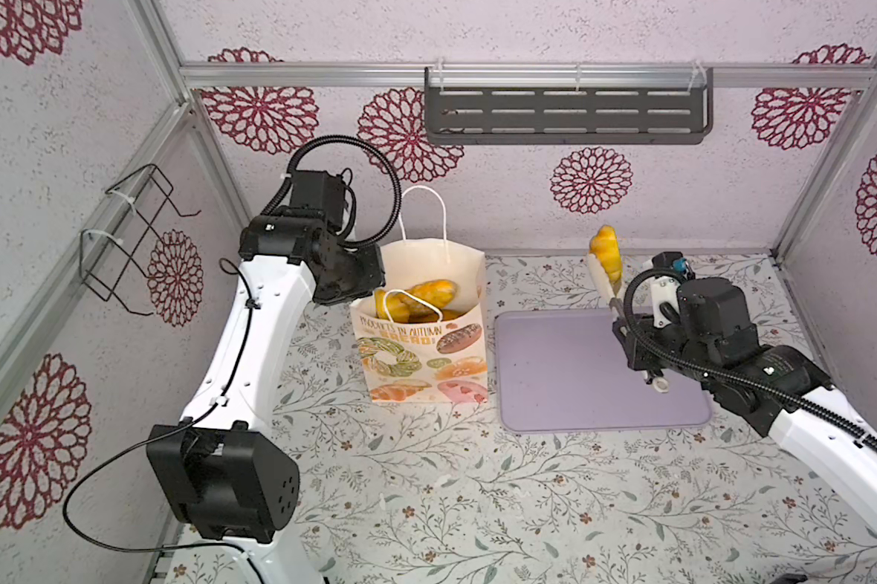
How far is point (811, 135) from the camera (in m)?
1.071
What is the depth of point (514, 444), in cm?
95.1
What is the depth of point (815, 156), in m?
1.095
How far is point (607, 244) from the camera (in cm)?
82.3
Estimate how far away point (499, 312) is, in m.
1.135
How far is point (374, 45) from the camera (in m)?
0.922
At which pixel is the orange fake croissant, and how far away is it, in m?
(438, 290), 0.923 m
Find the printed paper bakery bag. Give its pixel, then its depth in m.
(404, 359), 0.871 m
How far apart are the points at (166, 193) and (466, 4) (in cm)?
55.8
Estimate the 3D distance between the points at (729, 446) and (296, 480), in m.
0.726
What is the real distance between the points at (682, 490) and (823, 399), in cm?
44.9
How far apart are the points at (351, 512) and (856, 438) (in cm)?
70.8
